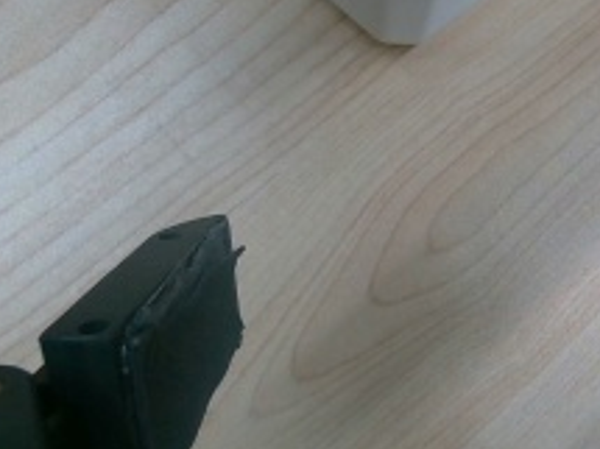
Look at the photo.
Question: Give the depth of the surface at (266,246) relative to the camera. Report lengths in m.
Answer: 0.174

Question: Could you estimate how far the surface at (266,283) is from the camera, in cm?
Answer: 17.3

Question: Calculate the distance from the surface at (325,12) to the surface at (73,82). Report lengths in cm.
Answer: 7.3

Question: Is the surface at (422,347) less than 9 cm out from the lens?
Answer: nope

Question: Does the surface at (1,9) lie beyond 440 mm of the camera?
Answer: nope

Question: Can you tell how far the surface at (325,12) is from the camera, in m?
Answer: 0.180

